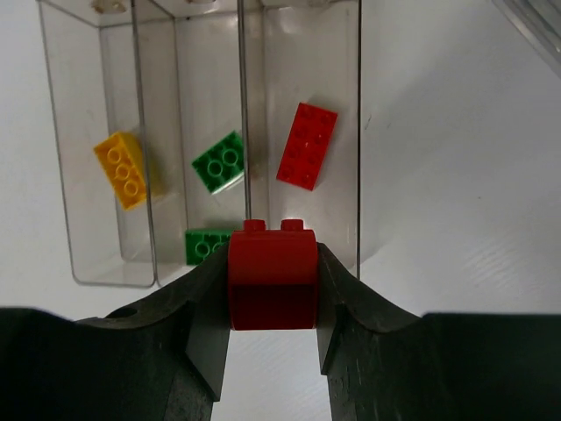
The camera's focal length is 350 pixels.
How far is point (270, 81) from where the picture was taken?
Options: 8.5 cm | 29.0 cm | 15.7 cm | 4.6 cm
29.0 cm
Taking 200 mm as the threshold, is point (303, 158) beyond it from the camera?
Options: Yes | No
Yes
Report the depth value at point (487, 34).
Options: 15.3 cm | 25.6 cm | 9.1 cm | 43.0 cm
25.6 cm
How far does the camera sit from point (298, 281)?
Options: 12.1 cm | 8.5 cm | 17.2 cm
12.1 cm
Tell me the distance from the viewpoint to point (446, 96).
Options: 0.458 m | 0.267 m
0.267 m
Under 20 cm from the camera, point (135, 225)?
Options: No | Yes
No
